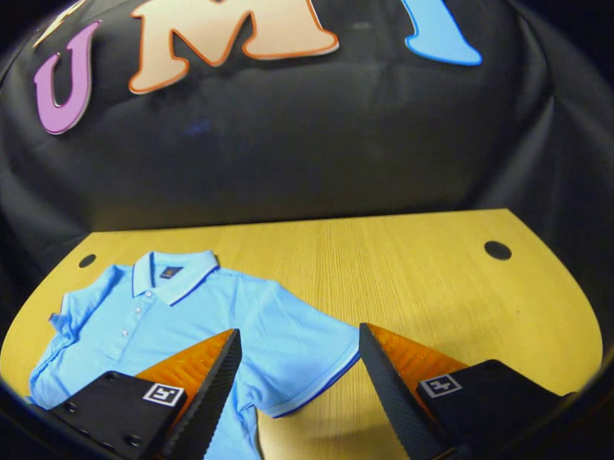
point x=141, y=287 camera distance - 0.315m
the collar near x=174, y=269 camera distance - 0.356m
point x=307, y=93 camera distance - 0.323m
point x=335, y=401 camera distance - 0.163m
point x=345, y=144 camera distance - 0.376m
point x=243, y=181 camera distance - 0.413m
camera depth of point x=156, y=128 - 0.334m
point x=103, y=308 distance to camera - 0.269m
